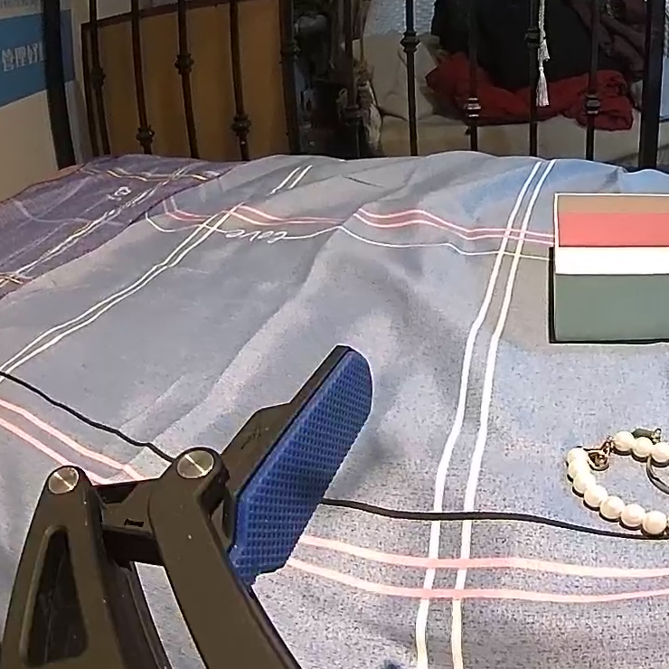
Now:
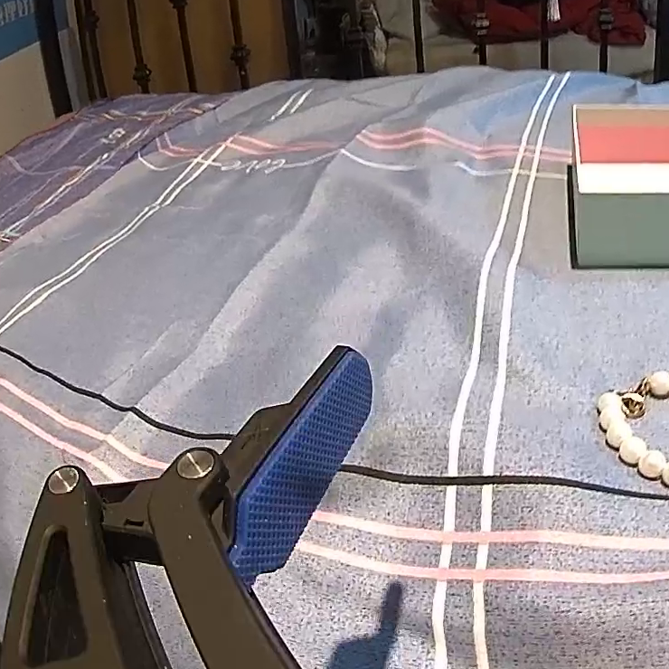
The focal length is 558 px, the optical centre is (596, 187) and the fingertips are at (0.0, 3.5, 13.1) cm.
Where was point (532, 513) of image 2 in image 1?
[505, 543]
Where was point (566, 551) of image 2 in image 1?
[533, 575]
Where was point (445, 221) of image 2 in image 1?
[436, 298]
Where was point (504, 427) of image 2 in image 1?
[484, 473]
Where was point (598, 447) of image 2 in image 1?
[565, 493]
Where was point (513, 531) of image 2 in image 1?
[489, 558]
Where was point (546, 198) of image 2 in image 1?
[528, 278]
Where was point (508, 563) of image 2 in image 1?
[483, 584]
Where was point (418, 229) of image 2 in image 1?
[411, 304]
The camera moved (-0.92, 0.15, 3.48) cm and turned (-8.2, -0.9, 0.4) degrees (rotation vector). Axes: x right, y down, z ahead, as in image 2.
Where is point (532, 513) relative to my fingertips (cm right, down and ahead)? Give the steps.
In image 1: (505, 543)
Lens distortion: too large to triangulate
Depth by eye ≈ 15.4 cm
Right of the camera ≈ -2.0 cm
Down from the camera ≈ 10.3 cm
From the fingertips = (right, down, depth) - fingertips = (-2.0, 10.3, 15.4) - (0.0, 3.5, 13.1) = (-2.0, 6.8, 2.3) cm
Between the fingers? no
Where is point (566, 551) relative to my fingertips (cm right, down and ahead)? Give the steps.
In image 1: (533, 575)
Lens distortion: too large to triangulate
Depth by eye ≈ 14.2 cm
Right of the camera ≈ -0.9 cm
Down from the camera ≈ 11.0 cm
From the fingertips = (right, down, depth) - fingertips = (-0.9, 11.0, 14.2) - (0.0, 3.5, 13.1) = (-0.9, 7.5, 1.1) cm
Between the fingers? no
